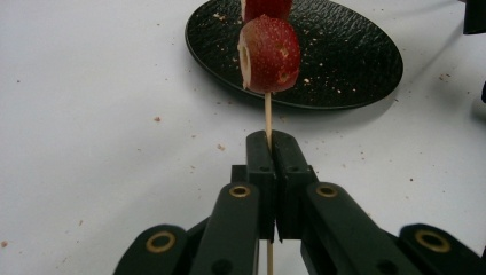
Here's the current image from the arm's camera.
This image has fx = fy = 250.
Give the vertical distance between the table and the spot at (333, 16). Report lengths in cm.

about 1.7cm

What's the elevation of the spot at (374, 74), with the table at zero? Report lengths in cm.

about 1.6cm

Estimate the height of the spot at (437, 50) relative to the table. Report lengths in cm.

about 0.0cm

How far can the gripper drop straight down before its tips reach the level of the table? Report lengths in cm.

about 5.2cm

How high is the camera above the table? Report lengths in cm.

about 14.4cm

